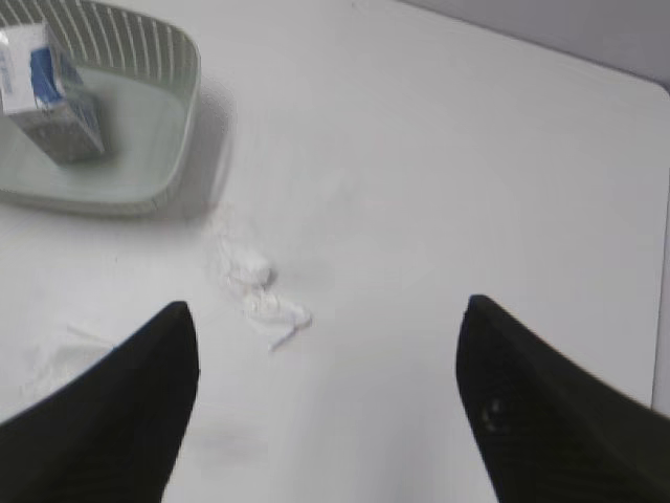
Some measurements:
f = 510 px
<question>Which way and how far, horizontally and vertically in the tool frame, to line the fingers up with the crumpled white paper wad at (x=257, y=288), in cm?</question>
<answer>5.9 centimeters left, then 14.8 centimeters down.</answer>
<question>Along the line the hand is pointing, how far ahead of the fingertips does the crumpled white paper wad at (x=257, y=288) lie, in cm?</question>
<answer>27.4 centimeters.</answer>
